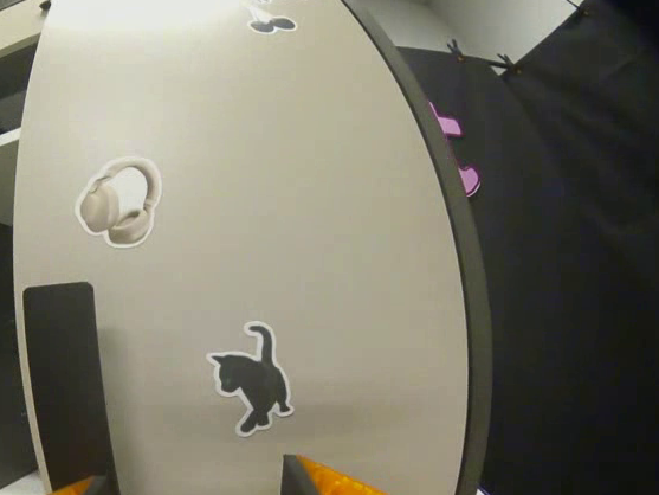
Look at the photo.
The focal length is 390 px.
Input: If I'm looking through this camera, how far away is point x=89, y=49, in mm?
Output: 224
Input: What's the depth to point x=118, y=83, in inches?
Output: 8.6
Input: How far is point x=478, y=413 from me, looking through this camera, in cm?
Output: 21.6
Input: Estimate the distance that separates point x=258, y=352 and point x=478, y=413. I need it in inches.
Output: 6.1
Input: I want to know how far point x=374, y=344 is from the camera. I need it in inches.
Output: 8.2
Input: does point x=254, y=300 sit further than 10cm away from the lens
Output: Yes.
